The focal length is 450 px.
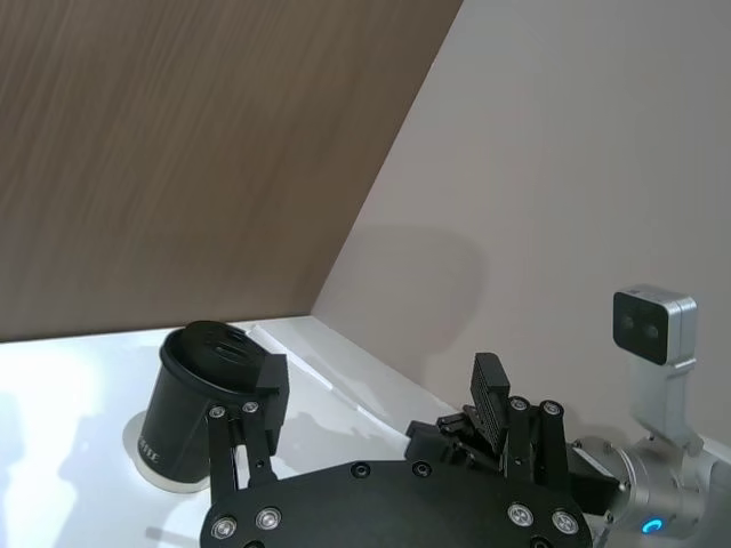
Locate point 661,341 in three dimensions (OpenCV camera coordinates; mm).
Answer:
(180, 39, 269)

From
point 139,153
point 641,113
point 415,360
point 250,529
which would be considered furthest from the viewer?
point 415,360

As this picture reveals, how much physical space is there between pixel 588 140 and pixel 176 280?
2.069 feet

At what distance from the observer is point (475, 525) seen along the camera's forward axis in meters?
0.104

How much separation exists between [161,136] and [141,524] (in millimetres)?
318

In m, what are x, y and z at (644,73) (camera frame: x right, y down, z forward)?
(0.414, -0.300, 0.657)

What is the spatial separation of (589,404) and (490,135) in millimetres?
465

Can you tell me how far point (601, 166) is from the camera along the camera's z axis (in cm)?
68.8

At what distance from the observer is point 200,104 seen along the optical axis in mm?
430

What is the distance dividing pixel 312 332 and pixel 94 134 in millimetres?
503

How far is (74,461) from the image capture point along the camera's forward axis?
11.27 inches

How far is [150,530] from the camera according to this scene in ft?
0.879

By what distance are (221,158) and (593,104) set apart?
0.564 metres

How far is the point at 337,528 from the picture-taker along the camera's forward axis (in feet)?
0.336

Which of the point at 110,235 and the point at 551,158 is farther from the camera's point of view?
the point at 551,158

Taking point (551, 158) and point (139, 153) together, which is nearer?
point (139, 153)

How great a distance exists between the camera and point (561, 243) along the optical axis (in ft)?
2.345

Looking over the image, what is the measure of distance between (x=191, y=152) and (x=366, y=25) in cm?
29.9

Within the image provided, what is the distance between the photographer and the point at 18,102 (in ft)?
0.996

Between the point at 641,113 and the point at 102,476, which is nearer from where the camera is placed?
the point at 102,476

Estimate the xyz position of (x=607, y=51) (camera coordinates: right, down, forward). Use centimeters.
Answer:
(36.8, -34.2, 67.6)

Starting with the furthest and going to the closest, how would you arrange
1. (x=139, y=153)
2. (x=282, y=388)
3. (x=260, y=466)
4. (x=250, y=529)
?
(x=139, y=153), (x=282, y=388), (x=260, y=466), (x=250, y=529)

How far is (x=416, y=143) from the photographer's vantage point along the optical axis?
799mm
